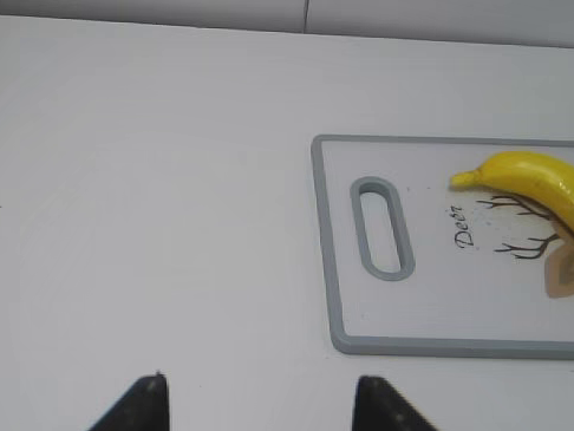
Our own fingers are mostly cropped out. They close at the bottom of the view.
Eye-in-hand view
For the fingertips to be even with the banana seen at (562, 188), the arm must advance 35 cm.
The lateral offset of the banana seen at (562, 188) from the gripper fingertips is 24 cm to the right.
